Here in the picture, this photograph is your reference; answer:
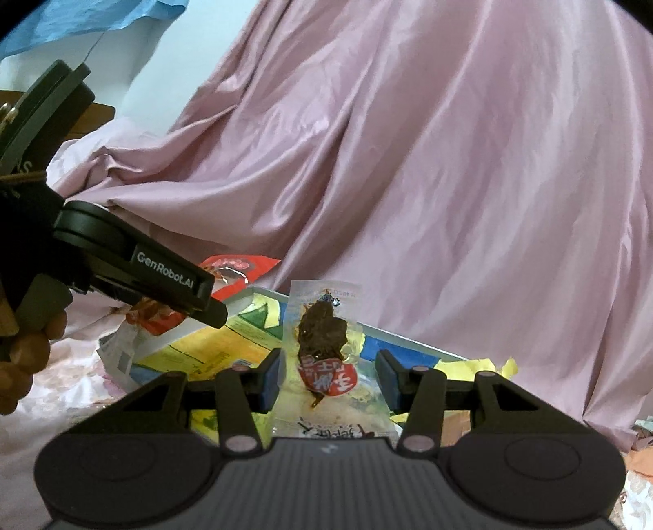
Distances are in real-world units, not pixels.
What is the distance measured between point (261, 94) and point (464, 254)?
42.6 cm

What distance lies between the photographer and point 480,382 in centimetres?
8.1

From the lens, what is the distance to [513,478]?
0.039 meters

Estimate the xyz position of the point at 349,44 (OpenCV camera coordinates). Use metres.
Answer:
(0.036, -0.440, 0.429)

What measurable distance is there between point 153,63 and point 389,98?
1.142 m

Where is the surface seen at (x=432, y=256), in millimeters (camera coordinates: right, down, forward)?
(159, -41, 452)

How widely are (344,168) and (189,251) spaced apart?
0.251 metres

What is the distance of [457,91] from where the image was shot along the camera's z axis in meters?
0.437

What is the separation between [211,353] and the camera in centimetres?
29.4

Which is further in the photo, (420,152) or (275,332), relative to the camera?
(420,152)

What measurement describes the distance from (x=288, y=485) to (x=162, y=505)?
0.023 meters

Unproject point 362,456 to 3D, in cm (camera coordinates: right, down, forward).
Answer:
(0.6, 3.4, 5.2)

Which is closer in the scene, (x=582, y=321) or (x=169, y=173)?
(x=582, y=321)

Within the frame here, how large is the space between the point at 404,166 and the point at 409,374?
46.2 cm

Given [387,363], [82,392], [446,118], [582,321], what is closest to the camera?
[387,363]

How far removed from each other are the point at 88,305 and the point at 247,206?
25.9 centimetres

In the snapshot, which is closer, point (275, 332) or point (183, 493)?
point (183, 493)

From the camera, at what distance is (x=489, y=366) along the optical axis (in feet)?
0.990

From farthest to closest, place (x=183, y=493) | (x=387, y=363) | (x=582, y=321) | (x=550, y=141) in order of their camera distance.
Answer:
(x=582, y=321) > (x=550, y=141) > (x=387, y=363) > (x=183, y=493)

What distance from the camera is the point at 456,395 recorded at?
0.084 metres

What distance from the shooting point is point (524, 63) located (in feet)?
1.050

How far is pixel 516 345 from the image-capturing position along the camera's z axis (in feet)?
1.372

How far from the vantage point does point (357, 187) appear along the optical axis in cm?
43.0
